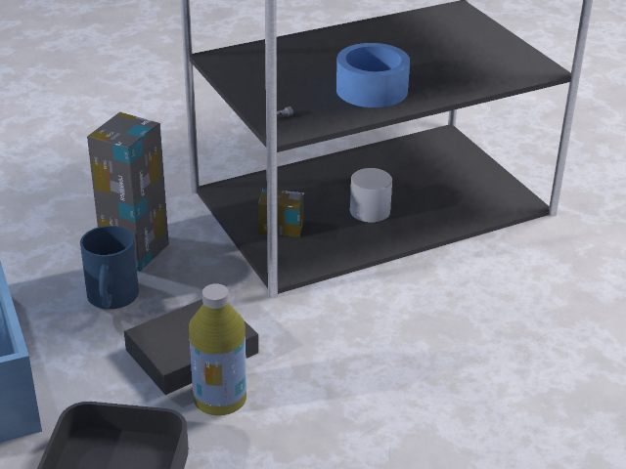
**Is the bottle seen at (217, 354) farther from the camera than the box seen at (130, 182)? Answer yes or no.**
no

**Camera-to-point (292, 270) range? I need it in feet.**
Its depth is about 5.2 ft.

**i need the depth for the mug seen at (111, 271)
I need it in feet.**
Approximately 4.9 ft.

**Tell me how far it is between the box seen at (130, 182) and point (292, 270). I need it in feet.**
Roughly 0.9 ft in a straight line.

